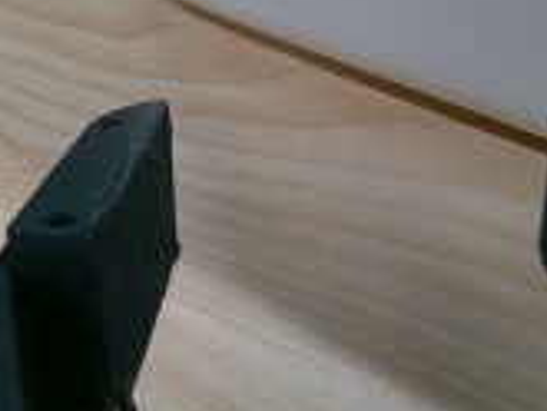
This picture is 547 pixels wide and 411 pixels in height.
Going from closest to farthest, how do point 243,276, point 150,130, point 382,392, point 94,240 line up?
point 94,240 → point 150,130 → point 382,392 → point 243,276

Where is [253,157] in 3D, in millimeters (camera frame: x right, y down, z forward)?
(-6, -15, 213)

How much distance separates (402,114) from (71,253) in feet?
0.514

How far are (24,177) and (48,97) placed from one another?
3.2 cm

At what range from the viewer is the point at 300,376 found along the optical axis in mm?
176

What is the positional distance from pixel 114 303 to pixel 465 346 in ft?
0.379

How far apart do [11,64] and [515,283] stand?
0.181m

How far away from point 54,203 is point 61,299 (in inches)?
0.40

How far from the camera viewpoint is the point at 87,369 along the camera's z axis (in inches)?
3.05

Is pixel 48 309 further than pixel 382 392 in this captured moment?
No

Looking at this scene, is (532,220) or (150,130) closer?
(150,130)

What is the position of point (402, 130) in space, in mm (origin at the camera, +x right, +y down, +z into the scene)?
(38, -22, 211)

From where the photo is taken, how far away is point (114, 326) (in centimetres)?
7.9

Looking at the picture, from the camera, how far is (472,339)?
174 millimetres

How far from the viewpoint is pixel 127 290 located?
0.083 meters

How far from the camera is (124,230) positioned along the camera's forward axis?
8.2cm

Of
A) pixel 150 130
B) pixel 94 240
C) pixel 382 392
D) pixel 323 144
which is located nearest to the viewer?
pixel 94 240

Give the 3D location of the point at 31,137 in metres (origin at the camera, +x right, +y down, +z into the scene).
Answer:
(-0.077, -0.022, 0.231)

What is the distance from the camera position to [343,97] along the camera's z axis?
22.1 centimetres

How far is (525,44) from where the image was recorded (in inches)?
6.60

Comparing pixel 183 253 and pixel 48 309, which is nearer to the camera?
pixel 48 309

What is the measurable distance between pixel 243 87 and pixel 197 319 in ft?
0.260

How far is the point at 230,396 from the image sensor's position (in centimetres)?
17.6
